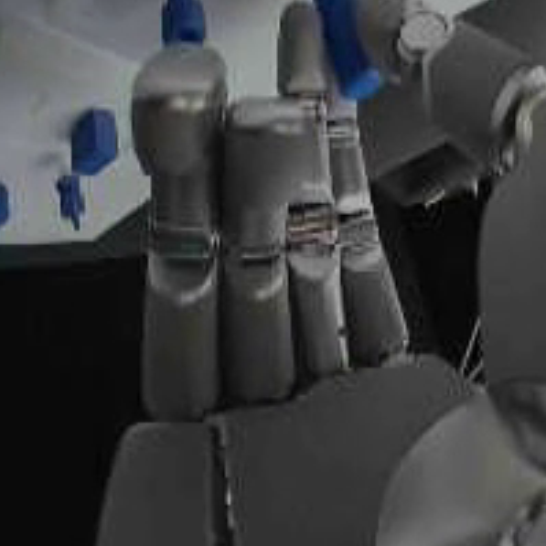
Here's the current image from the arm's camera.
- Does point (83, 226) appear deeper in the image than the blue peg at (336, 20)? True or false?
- True
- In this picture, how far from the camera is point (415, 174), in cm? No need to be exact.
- Around 122 cm
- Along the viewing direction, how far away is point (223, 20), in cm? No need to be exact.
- Around 14 cm
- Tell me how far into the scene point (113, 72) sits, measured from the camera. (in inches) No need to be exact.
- Around 6 in
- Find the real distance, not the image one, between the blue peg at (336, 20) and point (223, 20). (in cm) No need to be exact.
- Around 5 cm
